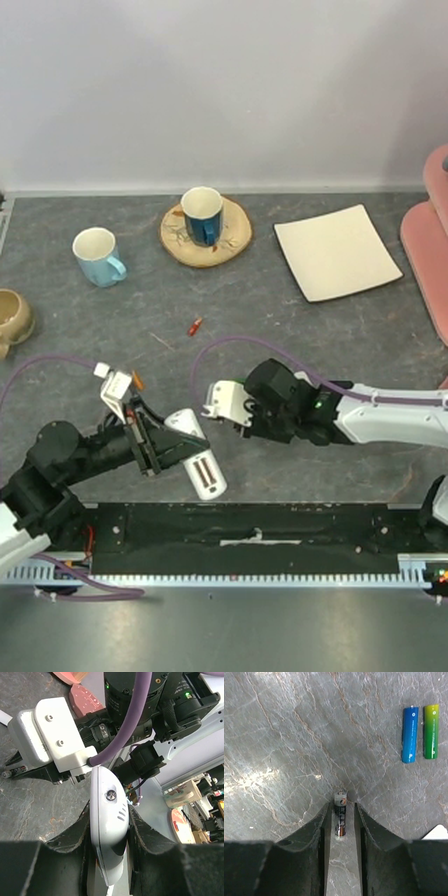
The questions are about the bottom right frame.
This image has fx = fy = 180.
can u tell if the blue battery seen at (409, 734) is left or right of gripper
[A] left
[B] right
B
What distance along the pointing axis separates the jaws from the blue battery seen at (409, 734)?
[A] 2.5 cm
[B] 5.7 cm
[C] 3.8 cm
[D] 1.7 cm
C
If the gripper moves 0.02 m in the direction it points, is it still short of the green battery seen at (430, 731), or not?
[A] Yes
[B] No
A
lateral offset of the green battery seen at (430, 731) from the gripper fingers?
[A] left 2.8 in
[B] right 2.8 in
B
